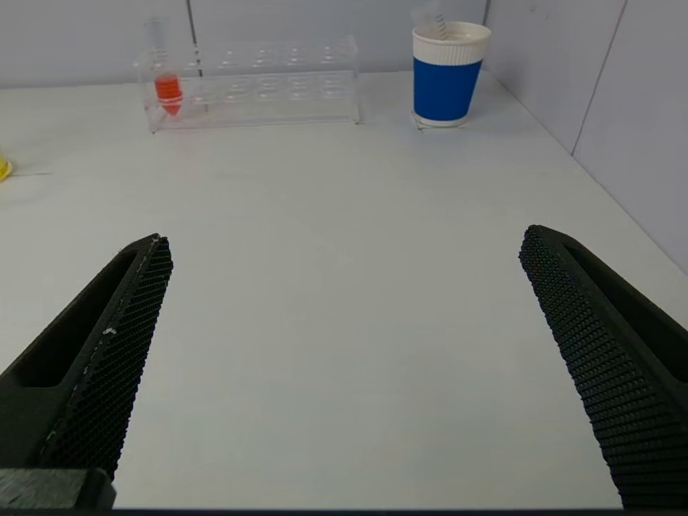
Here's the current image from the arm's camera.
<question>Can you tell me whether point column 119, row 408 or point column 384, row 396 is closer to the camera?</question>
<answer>point column 119, row 408</answer>
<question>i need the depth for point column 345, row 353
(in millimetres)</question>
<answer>around 274 millimeters</answer>
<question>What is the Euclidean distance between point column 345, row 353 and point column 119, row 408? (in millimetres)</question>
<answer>around 194 millimeters</answer>
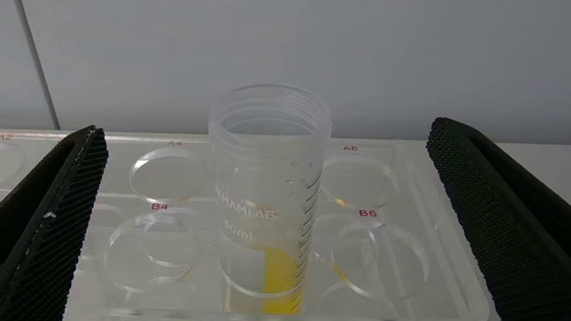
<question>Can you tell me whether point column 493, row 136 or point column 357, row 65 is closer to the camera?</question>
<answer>point column 357, row 65</answer>
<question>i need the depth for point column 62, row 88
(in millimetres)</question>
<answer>around 281 millimeters</answer>
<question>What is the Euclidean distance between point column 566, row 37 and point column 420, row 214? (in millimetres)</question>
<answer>around 154 millimeters</answer>
